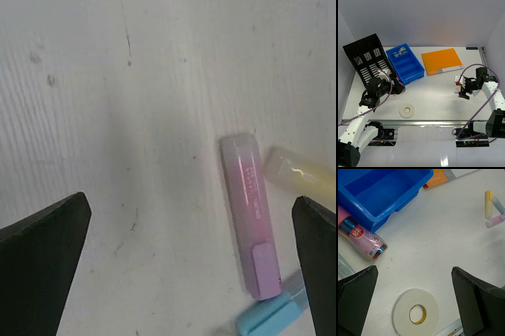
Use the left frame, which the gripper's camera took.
How far the fingers are from the highlighters at (251,219) in inches? Round it. -> 4
